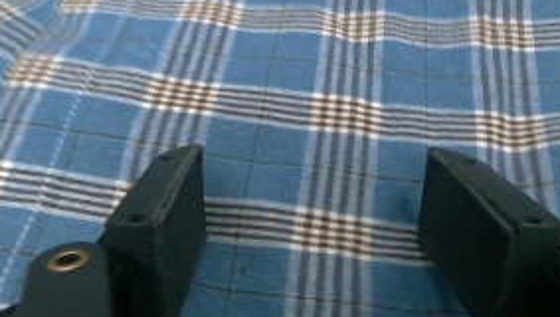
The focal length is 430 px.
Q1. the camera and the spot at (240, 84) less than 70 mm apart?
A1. no

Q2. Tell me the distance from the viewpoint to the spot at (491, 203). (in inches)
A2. 2.9 in

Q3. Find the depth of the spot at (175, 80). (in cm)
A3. 14.8 cm

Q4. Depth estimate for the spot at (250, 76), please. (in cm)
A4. 14.9 cm

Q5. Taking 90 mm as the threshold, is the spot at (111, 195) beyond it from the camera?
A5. yes

